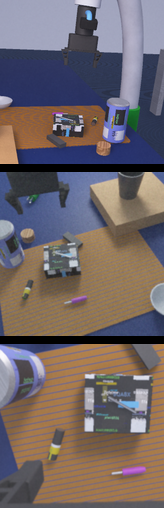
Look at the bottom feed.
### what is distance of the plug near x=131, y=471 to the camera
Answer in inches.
13.3 inches.

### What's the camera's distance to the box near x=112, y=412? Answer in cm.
28.7 centimetres.

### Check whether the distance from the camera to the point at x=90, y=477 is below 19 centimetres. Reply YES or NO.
NO.

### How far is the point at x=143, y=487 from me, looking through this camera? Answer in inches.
14.0 inches.

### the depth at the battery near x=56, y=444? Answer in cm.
33.1 centimetres.

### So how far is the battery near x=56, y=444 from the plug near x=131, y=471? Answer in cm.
12.6 centimetres.

